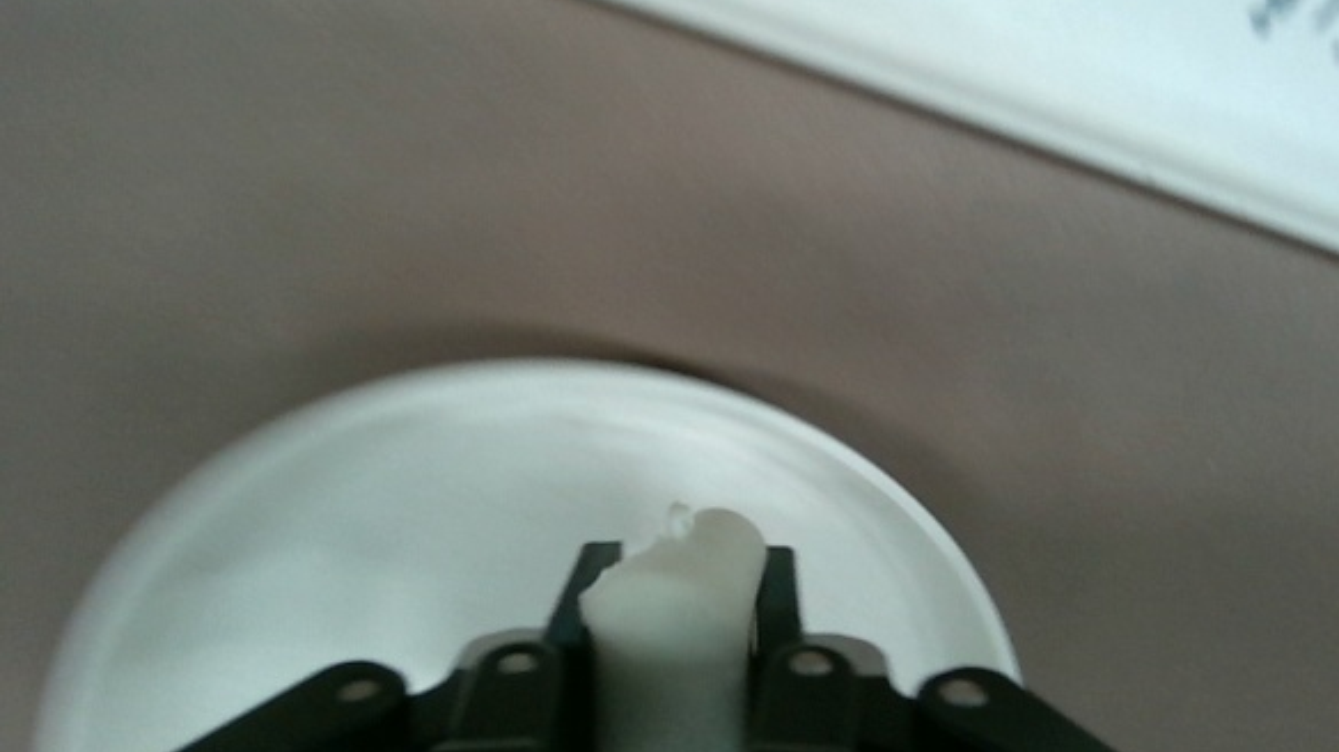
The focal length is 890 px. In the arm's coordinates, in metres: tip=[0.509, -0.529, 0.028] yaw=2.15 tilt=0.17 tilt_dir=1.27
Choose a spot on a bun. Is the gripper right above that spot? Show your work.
Bun: pixel (677, 645)
Spot straight below the gripper: (685, 632)
Offset right in the image ≈ -0.001 m
Offset up in the image ≈ 0.024 m
Image right, in the arm's axes = (cos(yaw), sin(yaw)) = (cos(2.15), sin(2.15)) = (-0.547, 0.837)
Image up, in the arm's axes = (-sin(yaw), cos(yaw)) = (-0.837, -0.547)
Move = offset right * image right + offset up * image up = -0.001 * (-0.547, 0.837) + 0.024 * (-0.837, -0.547) = (-0.020, -0.014) m
Target = tip + move = (0.509, -0.529) + (-0.020, -0.014) = (0.489, -0.543) m
Distance to move = sqrt((-0.020)^2 + (-0.014)^2) = 0.024 m
Lined up (within 0.02 m)? 0.024 >= 0.02, so no
